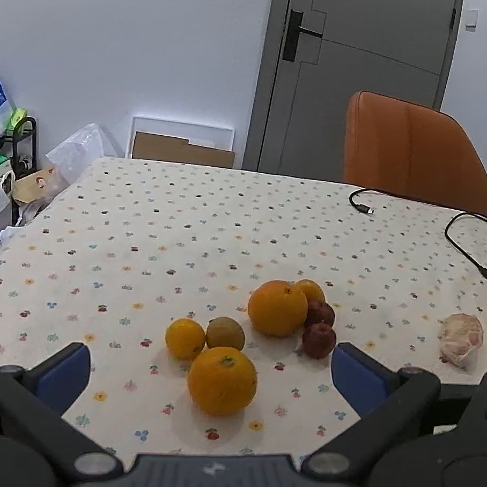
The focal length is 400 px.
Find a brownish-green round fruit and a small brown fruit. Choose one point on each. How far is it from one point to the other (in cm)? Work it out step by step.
Brownish-green round fruit: pixel (224, 331), depth: about 24.1 cm
Small brown fruit: pixel (319, 338), depth: about 25.8 cm
Difference across the image: about 6.5 cm
Depth difference = 25.8 - 24.1 = 1.7 cm
Straight-line distance = sqrt(difference across the image^2 + depth difference^2) = sqrt(6.5^2 + 1.7^2) = 6.7 cm
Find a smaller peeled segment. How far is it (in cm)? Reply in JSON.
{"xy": [459, 336], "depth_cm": 27.8}
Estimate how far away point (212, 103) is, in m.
1.646
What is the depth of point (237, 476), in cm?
5.6
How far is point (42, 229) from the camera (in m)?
0.354
